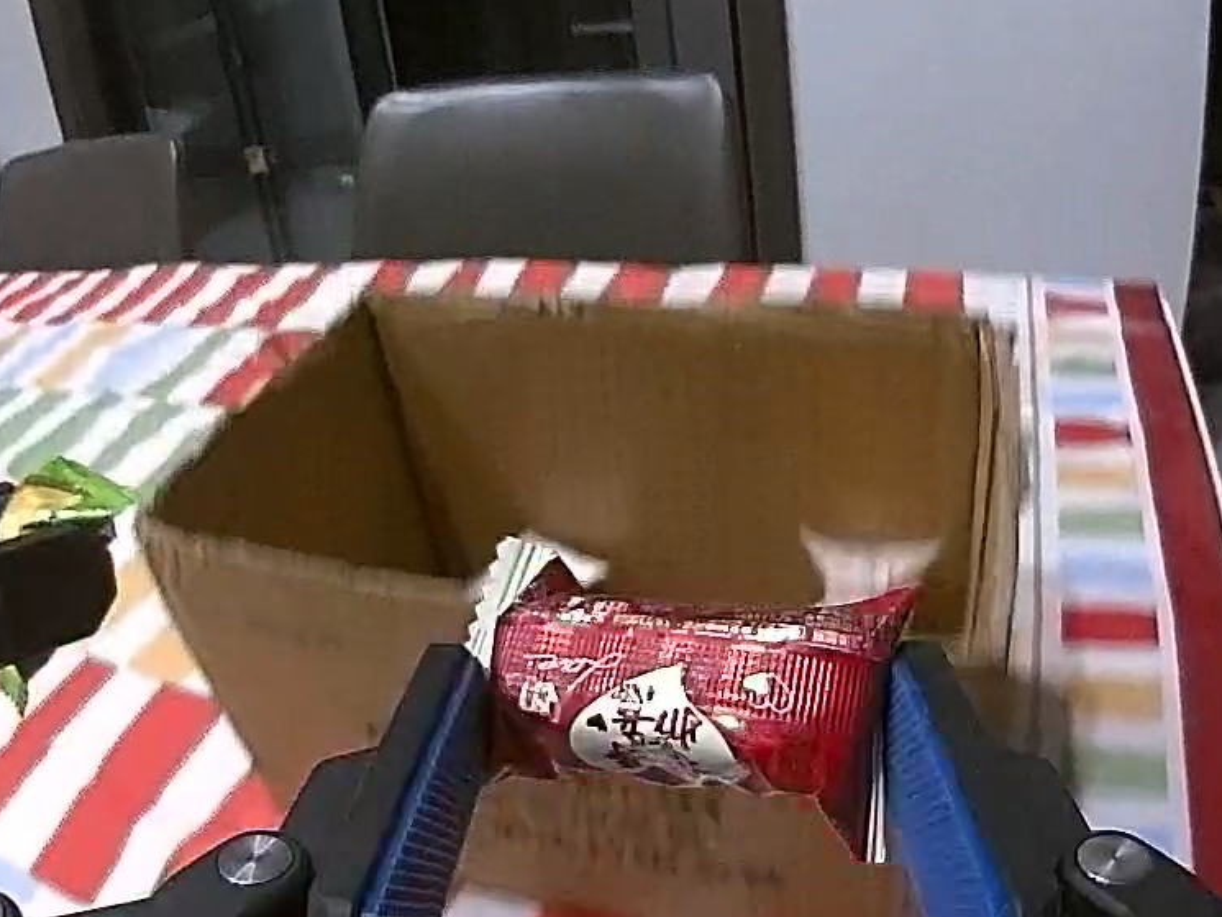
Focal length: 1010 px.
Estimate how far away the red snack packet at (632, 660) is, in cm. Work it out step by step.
Actual size ≈ 4.6 cm
Opposite edges: (499, 632), (874, 713)
Size in the image = √((874 − 499)² + (713 − 632)²) = 384 px
Depth = focal length × actual size / size in the image = 1010 × 4.6 / 384 = 12.1 cm
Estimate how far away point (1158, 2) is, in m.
1.185
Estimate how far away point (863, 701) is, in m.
0.110
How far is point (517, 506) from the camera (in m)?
0.401
